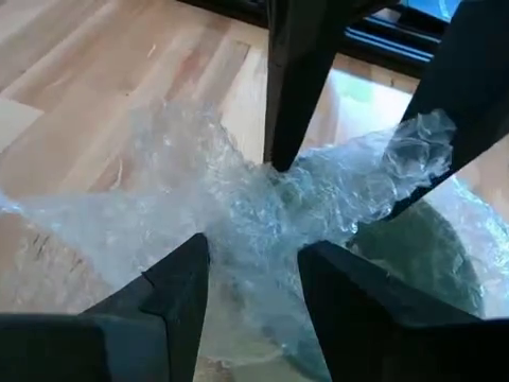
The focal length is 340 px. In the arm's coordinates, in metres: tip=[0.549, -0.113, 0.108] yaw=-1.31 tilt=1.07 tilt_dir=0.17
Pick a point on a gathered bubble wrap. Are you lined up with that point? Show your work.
Gathered bubble wrap: pixel (252, 239)
Spot straight below the gripper: (243, 267)
Error right in the picture ≈ 0.003 m
Error up in the picture ≈ 0.010 m
Picture right, in the arm's axes = (cos(yaw), sin(yaw)) = (cos(-1.31), sin(-1.31)) = (0.258, -0.966)
Picture up, in the arm's axes = (-sin(yaw), cos(yaw)) = (0.966, 0.258)
Move = error right × picture right + error up × picture up = 0.003 × (0.258, -0.966) + 0.010 × (0.966, 0.258) = (0.010, 0.000) m
Target = tip + move = (0.549, -0.113) + (0.010, 0.000) = (0.559, -0.113) m
Length of the move = √(0.010² + 0.000²) = 0.010 m
Lined up (within 0.02 m)? 0.010 < 0.02, so yes
